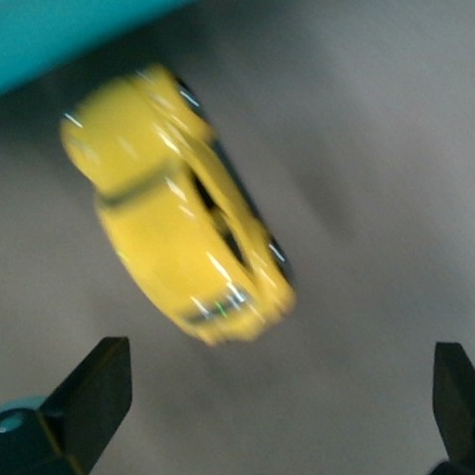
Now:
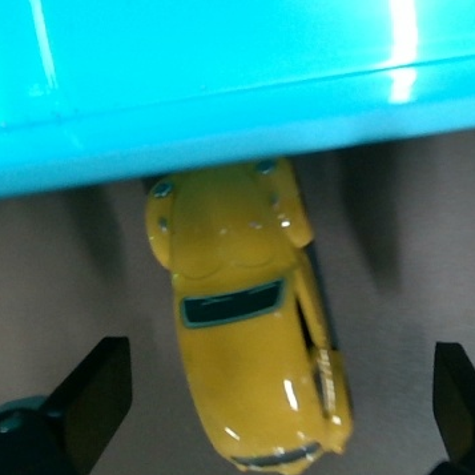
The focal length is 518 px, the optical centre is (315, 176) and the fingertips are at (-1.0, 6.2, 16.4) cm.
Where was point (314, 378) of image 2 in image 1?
[226, 239]
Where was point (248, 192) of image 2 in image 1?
[133, 99]
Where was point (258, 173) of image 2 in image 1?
[136, 77]
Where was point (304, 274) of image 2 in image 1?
[199, 153]
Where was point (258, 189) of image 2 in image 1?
[140, 94]
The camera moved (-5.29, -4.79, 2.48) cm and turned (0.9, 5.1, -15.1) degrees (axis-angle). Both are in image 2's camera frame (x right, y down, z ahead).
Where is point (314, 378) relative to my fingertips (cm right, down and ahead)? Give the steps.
Same point in image 1: (226, 239)
Lens distortion: small
Without the rotation = (226, 239) rotated by (-0.9, -5.1, 15.1) degrees = (163, 216)
Disparity in y = 216 − 378 = -162 px
Pixels from centre = 216 − 176 = 40 px
Depth = (focal length × move down − pixels from centre × move ahead) ÷ disparity = (518 × (-4.79) − 40 × 2.48) ÷ (-162) = (-2481.22 − 99.2) ÷ (-162) = -2580.42 ÷ (-162) = 15.9 cm
Right of the camera = (x − centre x) × depth ÷ focal length = (314 − 315) × 15.9 ÷ 518 = 0.0 cm
Down from the camera = (y − centre y) × depth ÷ focal length = (378 − 176) × 15.9 ÷ 518 = 6.2 cm
From the fingertips = (right, down, depth) − fingertips = (0.0, 6.2, 15.9) − (-1.0, 6.2, 16.4) = (1.0, 0.0, -0.5) cm
Would closing now pinch that exact spot? yes
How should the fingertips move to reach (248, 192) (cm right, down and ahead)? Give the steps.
Same point in image 1: (133, 99)
Lens distortion: small
Without the rotation = (133, 99) rotated by (-0.9, -5.1, 15.1) degrees = (107, 52)
Disparity in x = 107 − 248 = -141 px
Pixels from centre = 107 − 315 = -208 px
Depth = (focal length × move right − pixels from centre × move ahead) ÷ disparity = (518 × (-5.29) − (-208) × 2.48) ÷ (-141) = (-2740.22 − (-515.84)) ÷ (-141) = -2224.38 ÷ (-141) = 15.8 cm
Right of the camera = (x − centre x) × depth ÷ focal length = (248 − 315) × 15.8 ÷ 518 = -2.0 cm
Down from the camera = (y − centre y) × depth ÷ focal length = (192 − 176) × 15.8 ÷ 518 = 0.5 cm
From the fingertips = (right, down, depth) − fingertips = (-2.0, 0.5, 15.8) − (-1.0, 6.2, 16.4) = (-1.0, -5.7, -0.6) cm
Would closing now pinch that exact spot? no
